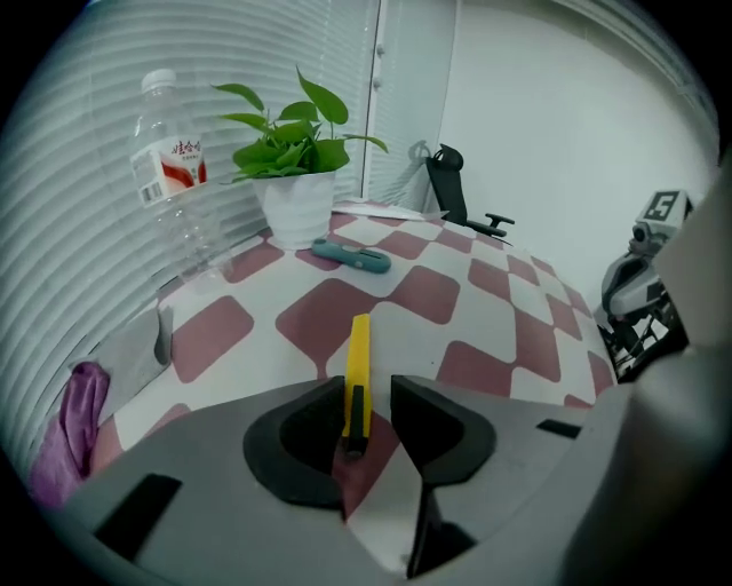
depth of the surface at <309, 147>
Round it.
Depth: 14 cm.
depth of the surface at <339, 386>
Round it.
Depth: 9 cm.
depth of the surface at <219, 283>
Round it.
Depth: 17 cm.
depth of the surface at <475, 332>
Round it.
Depth: 15 cm.
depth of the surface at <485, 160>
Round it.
Depth: 102 cm.
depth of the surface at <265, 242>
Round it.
Depth: 24 cm.
